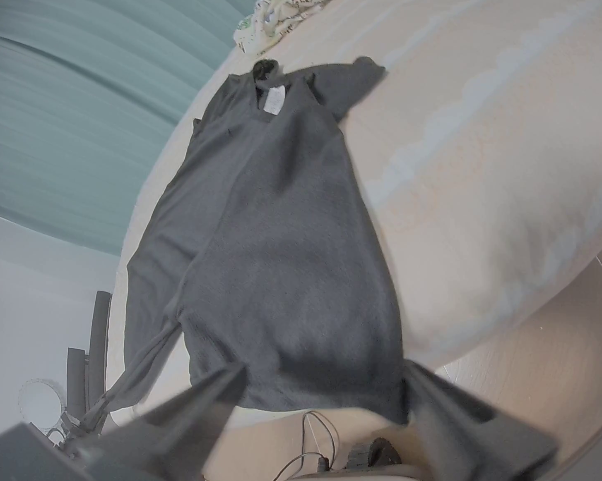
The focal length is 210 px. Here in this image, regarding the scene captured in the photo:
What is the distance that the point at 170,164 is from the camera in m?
0.577

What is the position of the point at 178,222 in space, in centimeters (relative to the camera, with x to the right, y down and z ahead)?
(-17.4, -2.7, 28.5)

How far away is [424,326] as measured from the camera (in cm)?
7.0

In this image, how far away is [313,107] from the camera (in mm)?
127

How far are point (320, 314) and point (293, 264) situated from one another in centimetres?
4.3

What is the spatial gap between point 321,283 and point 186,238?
0.662 ft

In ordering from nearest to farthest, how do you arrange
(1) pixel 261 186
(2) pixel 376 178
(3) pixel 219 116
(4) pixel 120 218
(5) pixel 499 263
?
(5) pixel 499 263 → (2) pixel 376 178 → (1) pixel 261 186 → (3) pixel 219 116 → (4) pixel 120 218

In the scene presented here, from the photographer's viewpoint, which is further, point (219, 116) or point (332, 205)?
point (219, 116)

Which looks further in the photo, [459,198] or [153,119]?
[153,119]

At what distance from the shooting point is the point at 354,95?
0.386ft

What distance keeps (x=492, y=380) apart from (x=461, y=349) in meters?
0.416

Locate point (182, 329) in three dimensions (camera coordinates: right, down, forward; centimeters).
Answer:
(-11.9, 8.6, 18.8)

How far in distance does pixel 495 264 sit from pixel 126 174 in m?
2.229

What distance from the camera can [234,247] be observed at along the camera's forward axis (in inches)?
5.48

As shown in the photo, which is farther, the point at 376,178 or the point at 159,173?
the point at 159,173

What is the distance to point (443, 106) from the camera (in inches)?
3.18

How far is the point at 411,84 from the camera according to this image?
9.7cm

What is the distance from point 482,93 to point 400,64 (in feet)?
0.208

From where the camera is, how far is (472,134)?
0.069 metres

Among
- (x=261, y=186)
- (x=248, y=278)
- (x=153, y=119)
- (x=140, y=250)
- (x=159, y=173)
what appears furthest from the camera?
(x=153, y=119)

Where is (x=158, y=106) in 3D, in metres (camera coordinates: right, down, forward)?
(-1.027, -0.973, 1.247)

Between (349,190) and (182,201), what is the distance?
11.60 inches

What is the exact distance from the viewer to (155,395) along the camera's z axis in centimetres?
20.7
